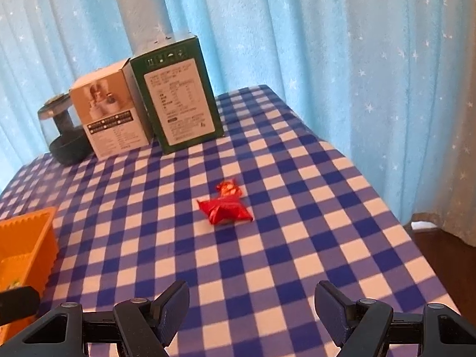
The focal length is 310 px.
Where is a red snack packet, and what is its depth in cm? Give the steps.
Position in the image: (221, 210)
Opposite edges: (205, 214), (240, 199)
Size in the image = √((240 - 205)² + (214 - 199)²) = 38 px
Actual size ≈ 5.0 cm
Depth = focal length · actual size / size in the image = 310 · 5.0 / 38 = 40.8 cm
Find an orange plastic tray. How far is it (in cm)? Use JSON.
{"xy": [17, 249], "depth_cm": 44.6}
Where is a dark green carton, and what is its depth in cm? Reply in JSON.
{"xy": [170, 75], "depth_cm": 50.4}
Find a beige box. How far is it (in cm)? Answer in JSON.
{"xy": [112, 111], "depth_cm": 59.4}
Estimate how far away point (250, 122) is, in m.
0.63
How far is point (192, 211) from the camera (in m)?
0.45
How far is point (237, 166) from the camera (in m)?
0.51
